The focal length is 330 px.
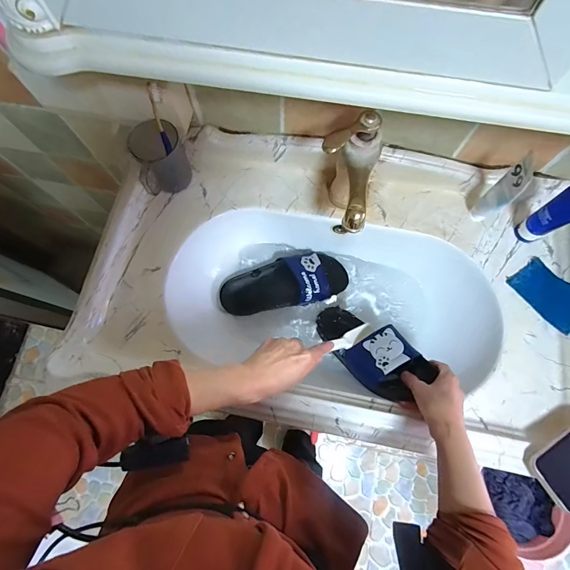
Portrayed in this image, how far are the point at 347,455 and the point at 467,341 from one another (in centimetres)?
84.5

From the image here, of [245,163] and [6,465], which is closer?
[6,465]

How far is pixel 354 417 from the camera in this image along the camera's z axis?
482 mm

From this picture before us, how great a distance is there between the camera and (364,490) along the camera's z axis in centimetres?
118.1

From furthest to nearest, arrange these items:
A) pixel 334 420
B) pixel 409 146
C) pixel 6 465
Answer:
pixel 409 146 > pixel 334 420 > pixel 6 465

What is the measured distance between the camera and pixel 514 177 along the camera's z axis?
0.484 m

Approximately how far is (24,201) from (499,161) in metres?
1.461

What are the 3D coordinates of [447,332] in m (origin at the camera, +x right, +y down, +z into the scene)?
(0.302, 0.088, 0.604)

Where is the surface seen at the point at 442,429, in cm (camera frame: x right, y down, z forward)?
(19.1, 17.6, 39.7)

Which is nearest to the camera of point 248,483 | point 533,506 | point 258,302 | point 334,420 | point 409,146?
point 248,483

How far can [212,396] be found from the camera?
379mm

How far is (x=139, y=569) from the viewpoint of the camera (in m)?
0.164

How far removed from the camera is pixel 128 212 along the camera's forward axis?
22.82 inches

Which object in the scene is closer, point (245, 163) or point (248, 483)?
point (248, 483)

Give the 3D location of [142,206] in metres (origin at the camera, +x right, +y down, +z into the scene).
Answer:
(-0.260, -0.144, 0.597)

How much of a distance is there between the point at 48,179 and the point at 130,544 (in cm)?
110.5

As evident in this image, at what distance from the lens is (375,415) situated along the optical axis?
1.585ft

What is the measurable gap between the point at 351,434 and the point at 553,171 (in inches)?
21.30

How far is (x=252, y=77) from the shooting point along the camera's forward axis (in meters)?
0.389

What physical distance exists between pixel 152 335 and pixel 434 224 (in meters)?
0.526

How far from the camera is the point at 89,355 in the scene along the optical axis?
50.9 cm

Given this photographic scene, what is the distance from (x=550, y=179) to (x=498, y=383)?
1.171 feet

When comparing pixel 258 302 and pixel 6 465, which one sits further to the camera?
pixel 258 302
